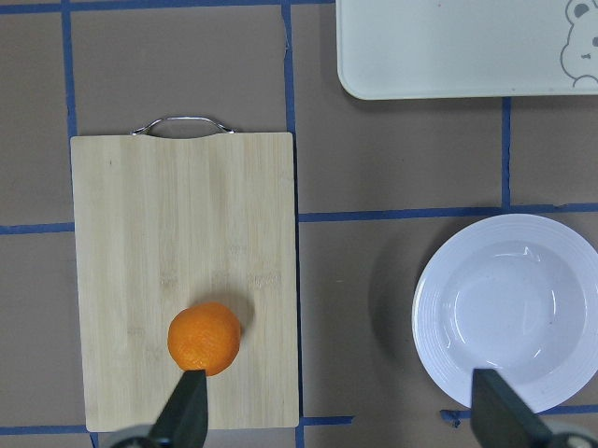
How far from the spot at pixel x=411, y=425 is the spot at pixel x=447, y=290?
A: 9.8cm B: 17.1cm
B
Depth of the spot at pixel x=311, y=59 from the viewer?
A: 33.6cm B: 48.1cm
B
Estimate the camera's range to the spot at pixel x=41, y=268.
A: 11.0cm B: 49.5cm C: 30.0cm D: 18.2cm
B
What is the distance between the spot at pixel x=311, y=59 and the spot at pixel x=171, y=378, measured point to point?
A: 60.9cm B: 39.3cm
B
Tell me the distance between the camera and the spot at pixel x=447, y=290.
A: 47.9cm B: 97.3cm C: 197.7cm
A
If I drew a straight line from the spot at pixel x=522, y=114 to the spot at pixel x=41, y=268, how long would it be?
A: 92.9cm B: 57.4cm
B
What depth would a depth sensor at the camera report for the spot at pixel x=401, y=247?
A: 138.6cm B: 231.3cm C: 83.1cm D: 49.8cm
D
